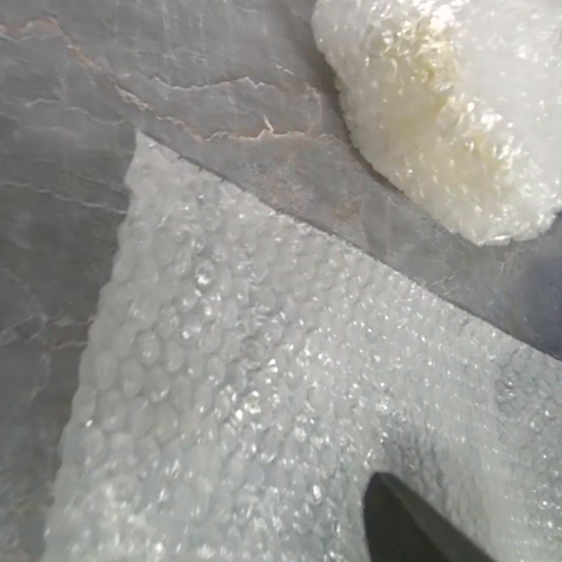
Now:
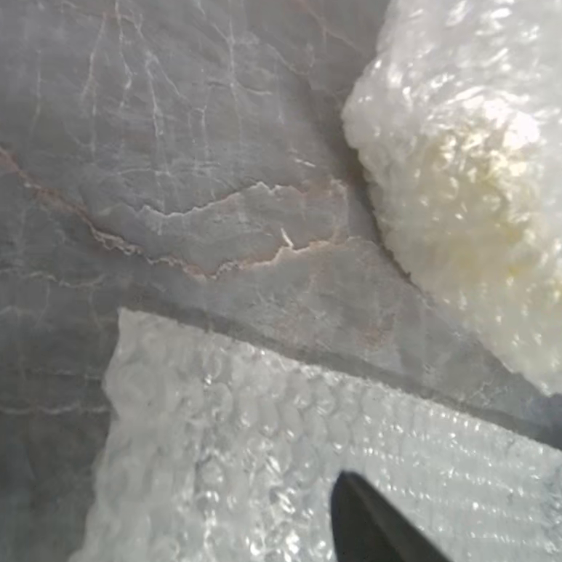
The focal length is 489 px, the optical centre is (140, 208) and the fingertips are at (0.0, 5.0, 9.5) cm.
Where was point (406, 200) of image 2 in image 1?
[361, 87]
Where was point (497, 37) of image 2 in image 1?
out of view
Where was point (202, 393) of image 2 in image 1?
[197, 207]
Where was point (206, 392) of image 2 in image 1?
[200, 207]
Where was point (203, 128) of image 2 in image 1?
[201, 29]
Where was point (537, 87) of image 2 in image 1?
out of view
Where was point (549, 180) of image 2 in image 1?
[464, 56]
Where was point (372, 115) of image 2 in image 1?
[331, 13]
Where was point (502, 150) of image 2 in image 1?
[429, 33]
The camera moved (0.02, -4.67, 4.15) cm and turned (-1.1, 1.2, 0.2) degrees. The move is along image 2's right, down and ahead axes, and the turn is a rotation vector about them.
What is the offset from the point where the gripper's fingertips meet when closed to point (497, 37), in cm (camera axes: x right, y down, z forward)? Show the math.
Match in image 1: out of view, so can't triangulate
Depth by eye ~ 12.8 cm
Right of the camera ~ 9.4 cm
Down from the camera ~ -4.2 cm
From the fingertips = (right, down, depth) - fingertips = (9.4, -4.2, 12.8) - (0.0, 5.0, 9.5) = (9.4, -9.2, 3.3) cm
Between the fingers? no
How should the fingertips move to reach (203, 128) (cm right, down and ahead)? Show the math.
Match in image 1: (201, 29)
Lens distortion: small, but non-square pixels can throw off triangulation
Depth by eye ~ 14.8 cm
Right of the camera = (x - centre x) * depth / focal length = (203 - 140) * 14.8 / 489 = 1.9 cm
Down from the camera = (y - centre y) * depth / focal length = (128 - 208) * 14.8 / 489 = -2.4 cm
From the fingertips = (right, down, depth) - fingertips = (1.9, -2.4, 14.8) - (0.0, 5.0, 9.5) = (1.9, -7.4, 5.3) cm
Between the fingers? no
